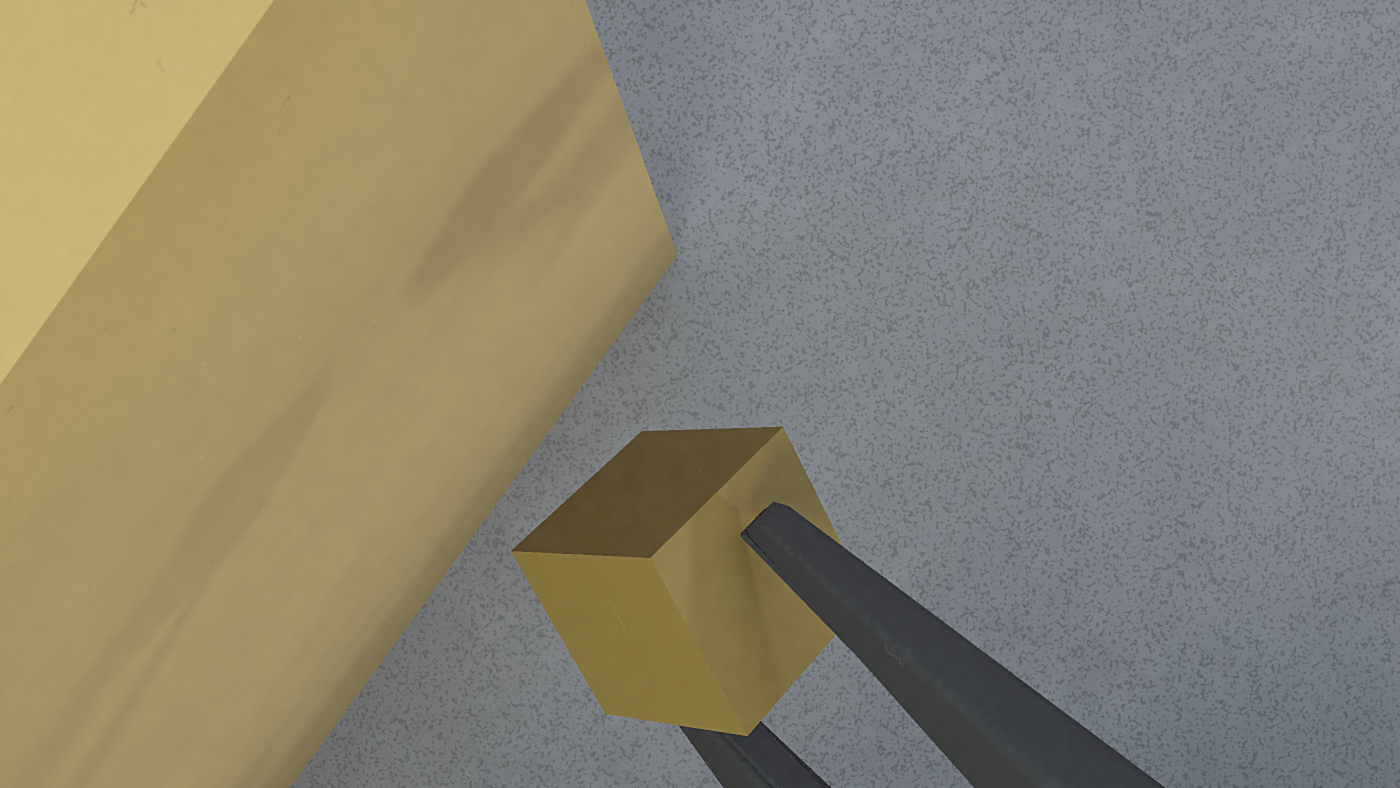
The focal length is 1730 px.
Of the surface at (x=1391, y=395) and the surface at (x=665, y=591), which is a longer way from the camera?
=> the surface at (x=1391, y=395)
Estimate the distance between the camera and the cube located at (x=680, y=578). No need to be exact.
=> 23 cm
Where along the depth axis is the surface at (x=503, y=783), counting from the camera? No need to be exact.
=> 124 cm
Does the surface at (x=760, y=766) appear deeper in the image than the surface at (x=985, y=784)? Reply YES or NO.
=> YES
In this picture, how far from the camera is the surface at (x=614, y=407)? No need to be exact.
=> 123 cm
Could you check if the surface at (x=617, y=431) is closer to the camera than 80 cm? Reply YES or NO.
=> NO
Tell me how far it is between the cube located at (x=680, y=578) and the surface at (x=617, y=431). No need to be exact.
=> 101 cm
